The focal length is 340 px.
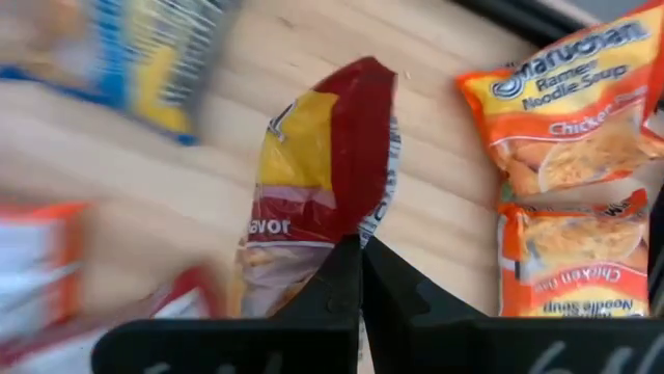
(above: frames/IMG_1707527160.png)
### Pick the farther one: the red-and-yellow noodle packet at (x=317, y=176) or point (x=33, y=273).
Point (x=33, y=273)

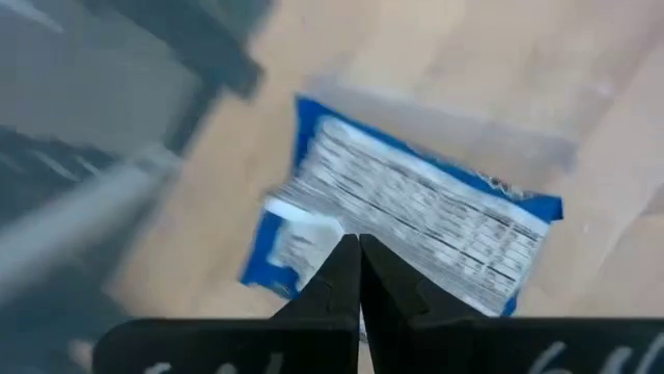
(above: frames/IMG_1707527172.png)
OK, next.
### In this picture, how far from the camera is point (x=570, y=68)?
Roughly 7.1 in

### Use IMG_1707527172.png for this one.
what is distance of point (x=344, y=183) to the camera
Roughly 6.9 in

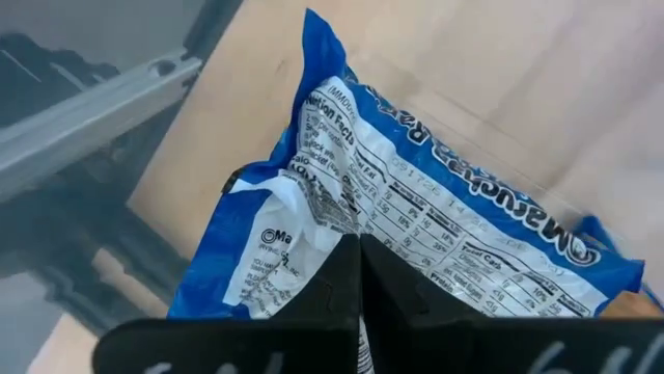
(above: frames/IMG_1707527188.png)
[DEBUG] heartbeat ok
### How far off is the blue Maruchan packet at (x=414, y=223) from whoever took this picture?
Roughly 5.4 in

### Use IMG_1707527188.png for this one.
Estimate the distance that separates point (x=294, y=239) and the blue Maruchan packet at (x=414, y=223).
Roughly 2.1 in

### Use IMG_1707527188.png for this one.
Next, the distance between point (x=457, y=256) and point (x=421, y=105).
Roughly 3.1 in

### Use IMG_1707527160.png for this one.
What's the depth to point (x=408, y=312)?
Roughly 2.4 in

